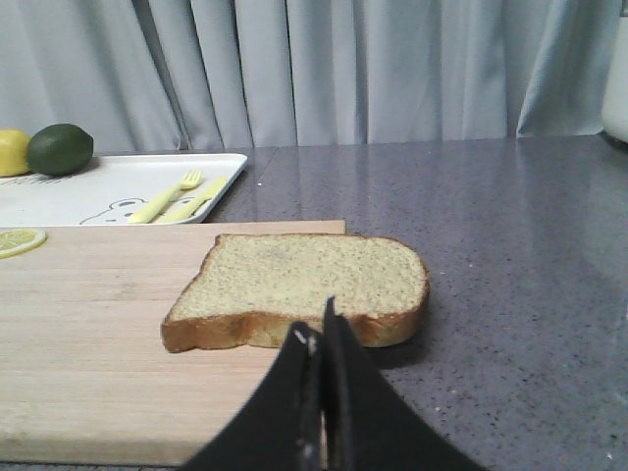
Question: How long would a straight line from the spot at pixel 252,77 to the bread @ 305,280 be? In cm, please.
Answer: 53.5 centimetres

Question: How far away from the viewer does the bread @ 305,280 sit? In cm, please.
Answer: 28.0 centimetres

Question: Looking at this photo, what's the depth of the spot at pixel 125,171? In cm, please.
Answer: 66.2 centimetres

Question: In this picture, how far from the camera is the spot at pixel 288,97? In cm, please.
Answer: 75.2 centimetres

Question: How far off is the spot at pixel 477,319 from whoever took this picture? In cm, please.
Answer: 29.5 centimetres

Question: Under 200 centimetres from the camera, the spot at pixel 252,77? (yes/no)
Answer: yes

